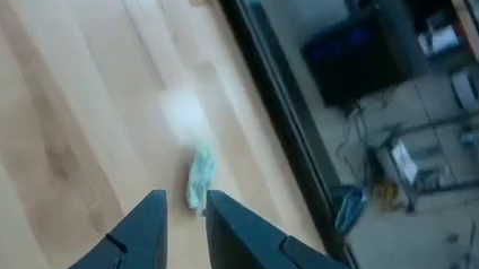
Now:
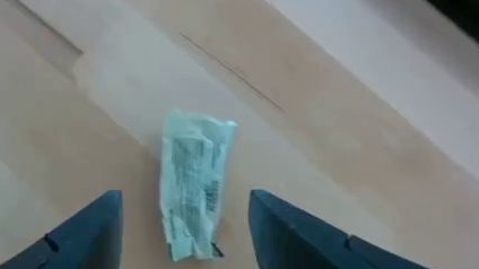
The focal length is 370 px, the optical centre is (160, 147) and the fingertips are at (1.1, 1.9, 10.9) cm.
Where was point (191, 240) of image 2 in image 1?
[197, 200]
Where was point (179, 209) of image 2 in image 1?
[194, 185]
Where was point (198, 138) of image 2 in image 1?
[205, 155]
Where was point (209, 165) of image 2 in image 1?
[209, 171]
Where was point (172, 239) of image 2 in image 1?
[189, 199]
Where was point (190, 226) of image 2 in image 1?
[198, 193]
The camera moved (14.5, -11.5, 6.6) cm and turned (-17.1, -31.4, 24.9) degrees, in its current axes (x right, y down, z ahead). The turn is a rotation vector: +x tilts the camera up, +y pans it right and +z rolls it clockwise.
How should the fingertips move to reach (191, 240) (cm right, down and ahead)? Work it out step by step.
In image 1: (197, 200)
Lens distortion: small
Without the rotation = (197, 200) rotated by (17.1, 31.4, -24.9) degrees = (434, 9)
Shift in x = 434 − 191 = 243 px
Pixels from centre = 434 − 160 = 274 px
Depth = (focal length × move right − pixels from centre × move ahead) ÷ shift = (370 × 14.5 − 274 × 6.6) ÷ 243 = (5365 − 1808.4) ÷ 243 = 3556.6 ÷ 243 = 14.6 cm
Right of the camera = (x − centre x) × depth ÷ focal length = (191 − 160) × 14.6 ÷ 370 = 1.2 cm
Down from the camera = (y − centre y) × depth ÷ focal length = (240 − 147) × 14.6 ÷ 370 = 3.7 cm
From the fingertips = (right, down, depth) − fingertips = (1.2, 3.7, 14.6) − (1.1, 1.9, 10.9) = (0.1, 1.8, 3.7) cm
Between the fingers? no
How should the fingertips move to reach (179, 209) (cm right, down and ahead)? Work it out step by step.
In image 1: (194, 185)
Lens distortion: small
Without the rotation = (194, 185) rotated by (17.1, 31.4, -24.9) degrees = (423, -7)
Shift in x = 423 − 179 = 244 px
Pixels from centre = 423 − 160 = 263 px
Depth = (focal length × move right − pixels from centre × move ahead) ÷ shift = (370 × 14.5 − 263 × 6.6) ÷ 244 = (5365 − 1735.8) ÷ 244 = 3629.2 ÷ 244 = 14.9 cm
Right of the camera = (x − centre x) × depth ÷ focal length = (179 − 160) × 14.9 ÷ 370 = 0.8 cm
Down from the camera = (y − centre y) × depth ÷ focal length = (209 − 147) × 14.9 ÷ 370 = 2.5 cm
From the fingertips = (right, down, depth) − fingertips = (0.8, 2.5, 14.9) − (1.1, 1.9, 10.9) = (-0.3, 0.6, 4.0) cm
Between the fingers? no
